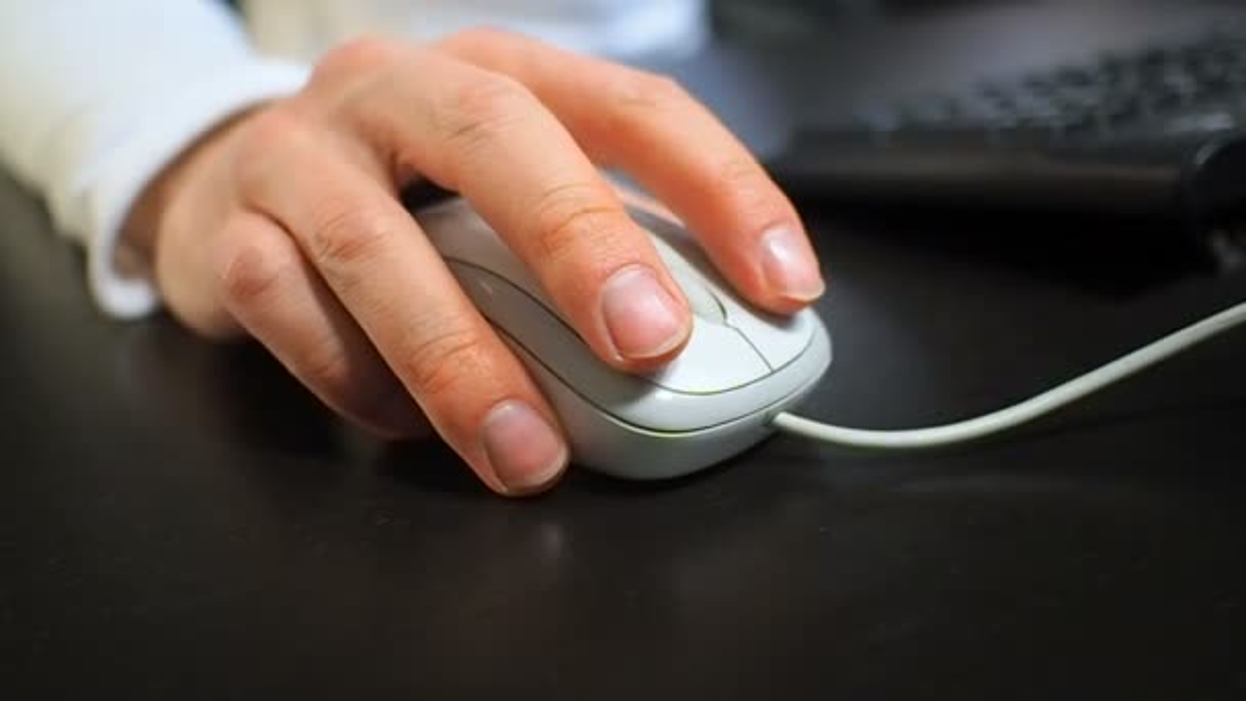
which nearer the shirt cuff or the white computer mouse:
white computer mouse
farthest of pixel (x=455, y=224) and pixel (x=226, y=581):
pixel (x=455, y=224)
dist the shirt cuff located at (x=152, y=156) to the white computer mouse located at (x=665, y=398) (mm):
202
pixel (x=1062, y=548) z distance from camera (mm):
325
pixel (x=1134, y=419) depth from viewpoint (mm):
364
